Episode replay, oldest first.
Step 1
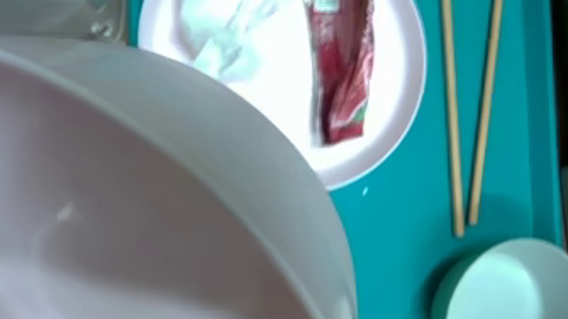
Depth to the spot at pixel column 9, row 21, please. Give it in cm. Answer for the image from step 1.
30.6 cm
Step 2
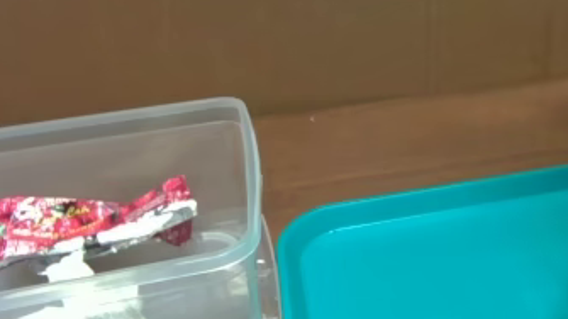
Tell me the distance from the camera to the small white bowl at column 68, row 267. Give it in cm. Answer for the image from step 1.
15.3 cm
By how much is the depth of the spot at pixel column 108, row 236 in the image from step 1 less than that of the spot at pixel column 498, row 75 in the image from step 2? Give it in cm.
46.2 cm
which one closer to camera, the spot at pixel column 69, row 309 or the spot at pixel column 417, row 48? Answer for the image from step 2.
The spot at pixel column 69, row 309
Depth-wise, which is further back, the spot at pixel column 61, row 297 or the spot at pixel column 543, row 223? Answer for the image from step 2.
The spot at pixel column 543, row 223
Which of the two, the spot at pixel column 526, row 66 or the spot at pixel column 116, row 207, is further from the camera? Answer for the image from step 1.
The spot at pixel column 526, row 66
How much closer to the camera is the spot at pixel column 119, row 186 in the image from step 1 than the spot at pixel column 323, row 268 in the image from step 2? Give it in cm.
23.3 cm
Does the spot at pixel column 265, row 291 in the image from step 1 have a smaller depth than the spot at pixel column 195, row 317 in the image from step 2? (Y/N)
Y
